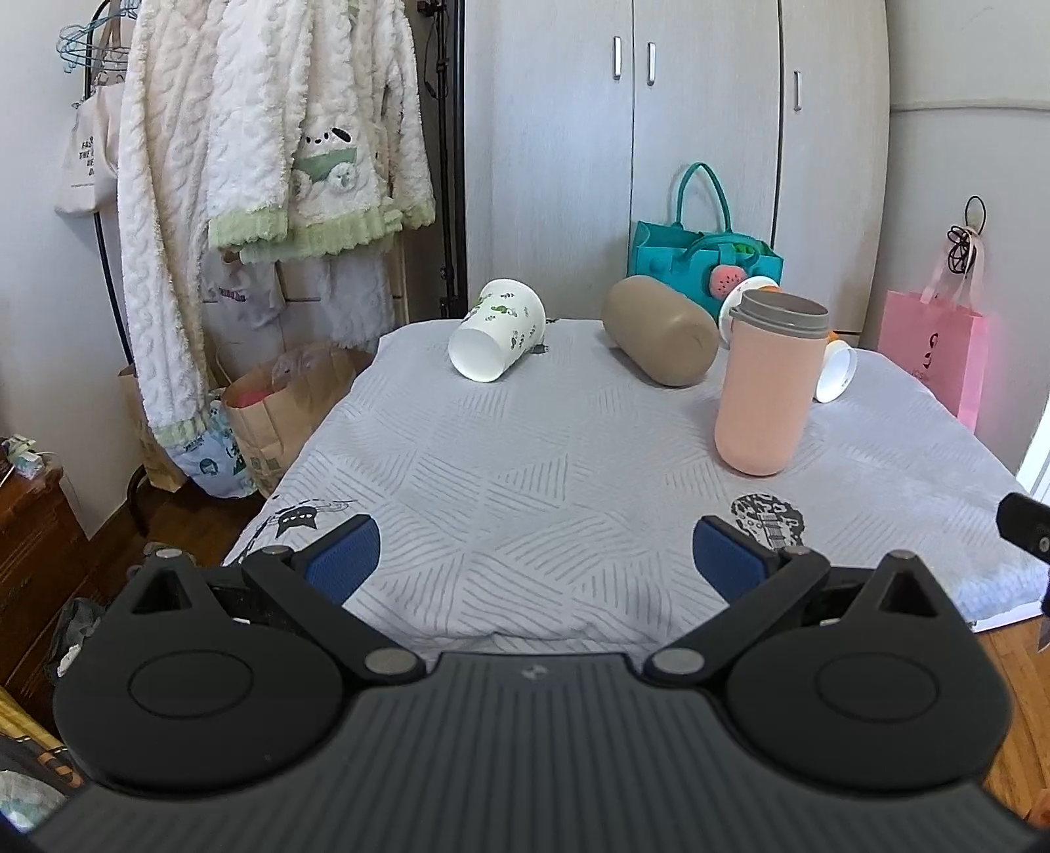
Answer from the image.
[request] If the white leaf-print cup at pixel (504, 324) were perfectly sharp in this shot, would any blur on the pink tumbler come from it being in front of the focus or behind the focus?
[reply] in front of the focus
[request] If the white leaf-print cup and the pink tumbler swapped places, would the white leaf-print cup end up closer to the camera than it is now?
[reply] yes
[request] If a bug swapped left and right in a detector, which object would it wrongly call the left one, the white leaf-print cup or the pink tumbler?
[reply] the pink tumbler
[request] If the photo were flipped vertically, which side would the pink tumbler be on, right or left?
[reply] right
